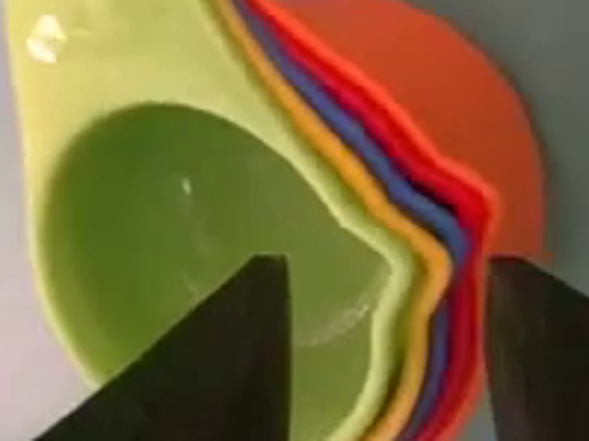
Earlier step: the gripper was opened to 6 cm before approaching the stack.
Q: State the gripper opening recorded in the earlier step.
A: The gripper was opened to 6 cm.
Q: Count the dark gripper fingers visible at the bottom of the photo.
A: Two fingers
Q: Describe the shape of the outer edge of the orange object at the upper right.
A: Its outer edge is a smooth, rounded curve.
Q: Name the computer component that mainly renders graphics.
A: The GPU (graphics card)
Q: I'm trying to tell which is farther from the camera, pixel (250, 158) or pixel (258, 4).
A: pixel (250, 158)
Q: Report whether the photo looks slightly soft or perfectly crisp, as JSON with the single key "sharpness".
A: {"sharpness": "slightly soft"}
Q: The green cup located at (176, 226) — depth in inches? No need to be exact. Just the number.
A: 7
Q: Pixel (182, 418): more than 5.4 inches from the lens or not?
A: no
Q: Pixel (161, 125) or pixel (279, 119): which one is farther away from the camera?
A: pixel (161, 125)
